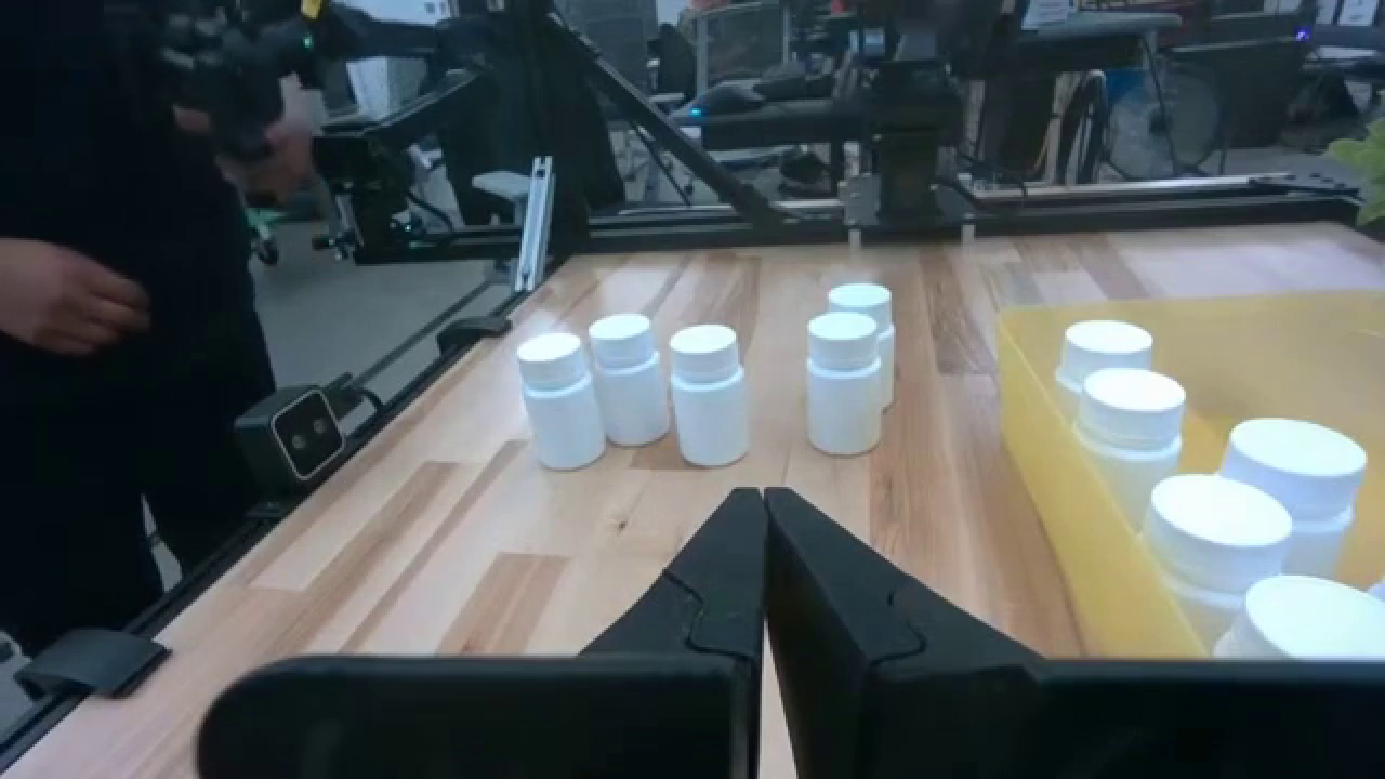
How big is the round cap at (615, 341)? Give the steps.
True size ≈ 3.5 cm
Edge pixels: (591, 347), (652, 334)
Size in the image = sqrt((652 - 591)^2 + (347 - 334)^2) = 62 px
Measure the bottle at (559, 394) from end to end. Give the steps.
True size ≈ 7.6 cm
Edge pixels: (545, 337), (577, 467)
Size in the image = sqrt((577 - 545)^2 + (467 - 337)^2) = 134 px
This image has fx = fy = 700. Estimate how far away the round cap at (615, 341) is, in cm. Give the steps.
Depth = focal length * true size / size in the image = 700 * 3.5 / 62 = 39.5 cm
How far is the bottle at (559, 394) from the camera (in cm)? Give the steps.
Depth = focal length * true size / size in the image = 700 * 7.6 / 134 = 39.7 cm
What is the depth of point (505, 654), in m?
0.29
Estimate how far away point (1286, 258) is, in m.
0.56
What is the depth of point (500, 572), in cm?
33.3
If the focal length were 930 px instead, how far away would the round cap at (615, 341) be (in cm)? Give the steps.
Depth = focal length * true size / size in the image = 930 * 3.5 / 62 = 52.5 cm
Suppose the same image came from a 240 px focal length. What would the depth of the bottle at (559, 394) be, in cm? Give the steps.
Depth = focal length * true size / size in the image = 240 * 7.6 / 134 = 13.6 cm
